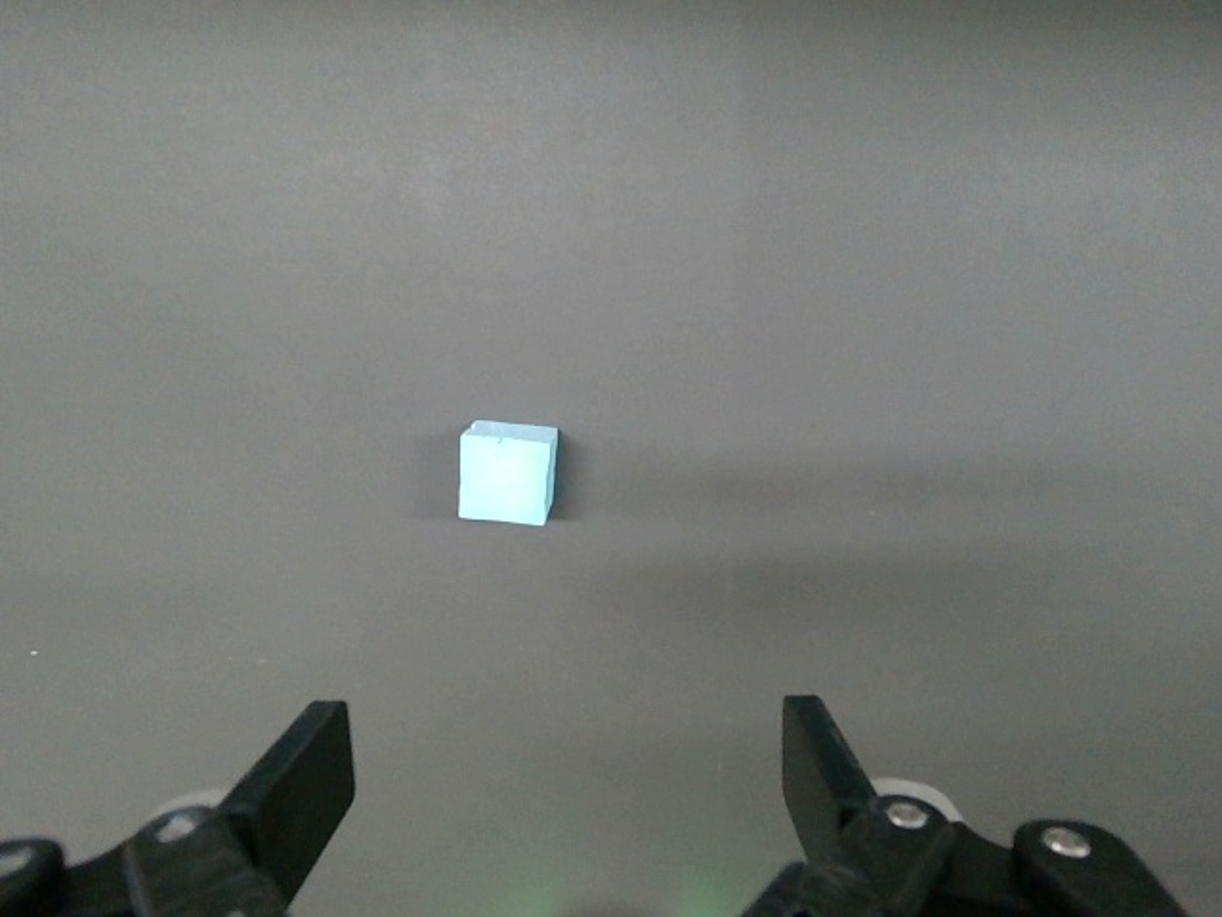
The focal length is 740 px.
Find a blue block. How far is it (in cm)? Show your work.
Pixel: (506, 459)
Opposite edges: (460, 468), (553, 476)
Apparent size = √((553 − 460)² + (476 − 468)²) = 93 px
Actual size ≈ 6.4 cm
Distance from the camera = focal length × actual size ÷ apparent size = 740 × 6.4 ÷ 93 = 50.9 cm
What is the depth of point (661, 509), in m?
0.574
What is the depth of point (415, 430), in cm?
56.1
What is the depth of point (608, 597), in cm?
59.1
